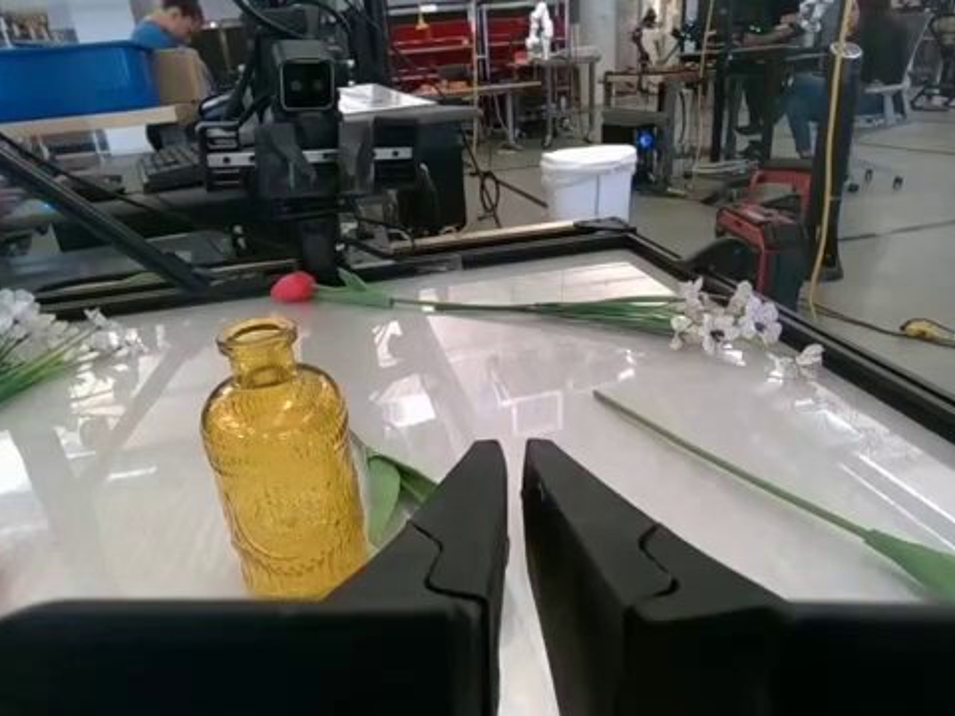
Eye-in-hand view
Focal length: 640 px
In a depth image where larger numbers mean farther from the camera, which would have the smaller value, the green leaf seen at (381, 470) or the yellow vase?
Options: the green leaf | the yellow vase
the yellow vase

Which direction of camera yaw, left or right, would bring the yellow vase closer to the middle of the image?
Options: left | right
left

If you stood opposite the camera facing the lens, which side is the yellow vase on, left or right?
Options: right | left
right

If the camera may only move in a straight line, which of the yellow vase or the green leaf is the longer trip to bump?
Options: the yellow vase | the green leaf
the green leaf

